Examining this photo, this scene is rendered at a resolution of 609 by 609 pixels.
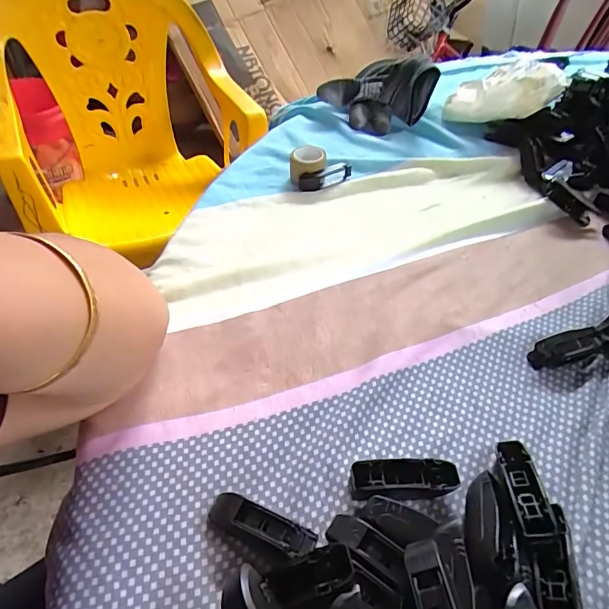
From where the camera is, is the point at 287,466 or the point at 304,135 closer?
the point at 287,466

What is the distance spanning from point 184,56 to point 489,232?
1868 millimetres

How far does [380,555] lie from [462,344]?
155 mm

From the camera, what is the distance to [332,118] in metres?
0.538

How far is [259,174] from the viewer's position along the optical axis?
465 mm

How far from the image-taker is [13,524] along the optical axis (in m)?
0.972

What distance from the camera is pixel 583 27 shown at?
1.456m

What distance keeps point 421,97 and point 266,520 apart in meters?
0.459

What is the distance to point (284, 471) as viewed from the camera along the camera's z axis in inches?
10.00

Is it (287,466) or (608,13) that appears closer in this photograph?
(287,466)

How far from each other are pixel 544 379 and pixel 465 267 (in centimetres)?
10.5

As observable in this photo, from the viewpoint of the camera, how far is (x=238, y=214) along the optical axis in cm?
41.8

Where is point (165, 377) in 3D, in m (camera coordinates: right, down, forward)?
(-0.088, 0.046, 0.289)

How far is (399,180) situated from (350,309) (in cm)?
18.7

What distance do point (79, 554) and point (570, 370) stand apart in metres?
0.309

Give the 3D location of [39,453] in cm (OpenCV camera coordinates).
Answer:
(-63.6, 35.9, 109.5)

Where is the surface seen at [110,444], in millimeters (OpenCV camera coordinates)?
(-111, 80, 260)

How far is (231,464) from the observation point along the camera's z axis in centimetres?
25.2

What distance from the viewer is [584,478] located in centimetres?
25.3

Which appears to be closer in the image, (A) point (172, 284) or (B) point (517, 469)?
(B) point (517, 469)

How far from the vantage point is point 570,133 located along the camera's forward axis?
1.552 feet

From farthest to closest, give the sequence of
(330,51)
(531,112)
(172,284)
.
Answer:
(330,51), (531,112), (172,284)

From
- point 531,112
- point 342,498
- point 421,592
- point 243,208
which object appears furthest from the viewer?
point 531,112
